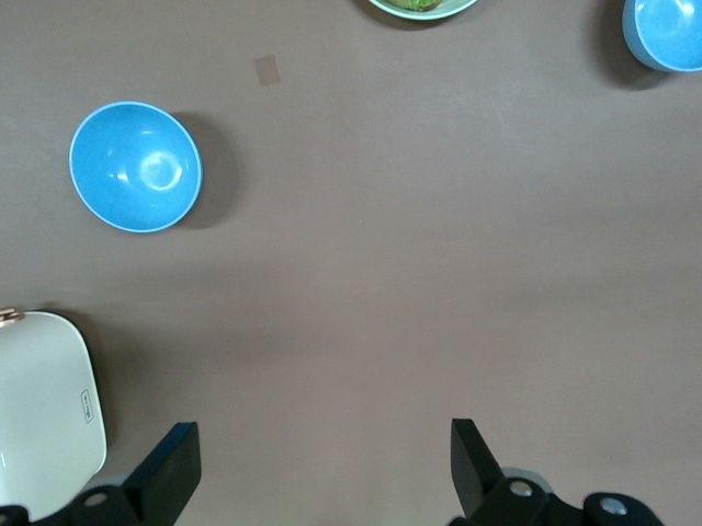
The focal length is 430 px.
1. To tow the blue bowl at (135, 163) toward the nearer side edge of the picture, do you pull it right?
(A) no (B) yes
(A) no
2. If an object sitting exactly at the photo's centre swapped places with the blue bowl at (135, 163), which way would that object move, left or right?
(A) left (B) right
(A) left
